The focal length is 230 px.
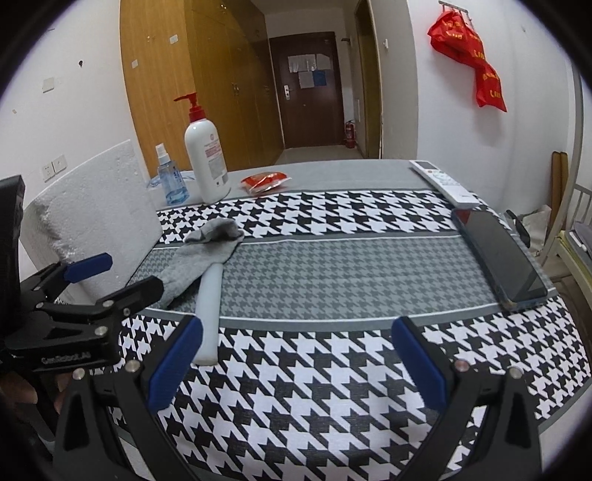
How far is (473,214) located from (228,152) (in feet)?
5.588

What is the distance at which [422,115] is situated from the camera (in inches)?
36.20

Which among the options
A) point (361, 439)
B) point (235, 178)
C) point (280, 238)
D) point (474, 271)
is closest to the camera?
point (361, 439)

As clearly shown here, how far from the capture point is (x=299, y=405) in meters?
0.120

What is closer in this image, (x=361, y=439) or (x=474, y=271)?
(x=361, y=439)

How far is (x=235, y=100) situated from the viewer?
1619 millimetres

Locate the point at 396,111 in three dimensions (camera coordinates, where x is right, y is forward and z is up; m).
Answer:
(0.697, 1.248, 0.975)

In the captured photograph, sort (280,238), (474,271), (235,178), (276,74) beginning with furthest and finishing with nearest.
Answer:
(276,74) → (235,178) → (280,238) → (474,271)

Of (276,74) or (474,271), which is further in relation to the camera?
(276,74)

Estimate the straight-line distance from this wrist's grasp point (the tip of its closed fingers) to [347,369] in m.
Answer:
0.054

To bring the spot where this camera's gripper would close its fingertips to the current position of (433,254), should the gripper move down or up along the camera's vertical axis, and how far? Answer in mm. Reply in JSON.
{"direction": "up", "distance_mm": 34}

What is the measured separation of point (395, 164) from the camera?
42.5cm

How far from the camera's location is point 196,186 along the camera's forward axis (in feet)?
1.539

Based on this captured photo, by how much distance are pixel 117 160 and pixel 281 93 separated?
372.7 centimetres

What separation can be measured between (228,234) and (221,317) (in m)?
0.105

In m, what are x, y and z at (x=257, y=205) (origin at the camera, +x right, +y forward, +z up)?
(-0.060, 0.340, 0.072)

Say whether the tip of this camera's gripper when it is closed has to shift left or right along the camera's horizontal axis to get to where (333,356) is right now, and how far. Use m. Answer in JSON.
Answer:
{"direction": "right", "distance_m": 0.025}

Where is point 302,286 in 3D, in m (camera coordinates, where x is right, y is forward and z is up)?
(0.005, 0.201, -0.031)

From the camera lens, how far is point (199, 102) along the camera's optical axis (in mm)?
1103

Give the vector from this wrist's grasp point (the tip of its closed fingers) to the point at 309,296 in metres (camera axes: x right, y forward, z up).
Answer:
(0.010, 0.062, -0.002)

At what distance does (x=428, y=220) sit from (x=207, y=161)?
13.40 inches

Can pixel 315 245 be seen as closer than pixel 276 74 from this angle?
Yes

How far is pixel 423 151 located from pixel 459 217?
1088mm

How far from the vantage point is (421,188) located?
0.328 m

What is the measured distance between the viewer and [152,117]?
1127mm

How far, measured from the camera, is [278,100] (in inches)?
121.64

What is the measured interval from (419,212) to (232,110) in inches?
73.60
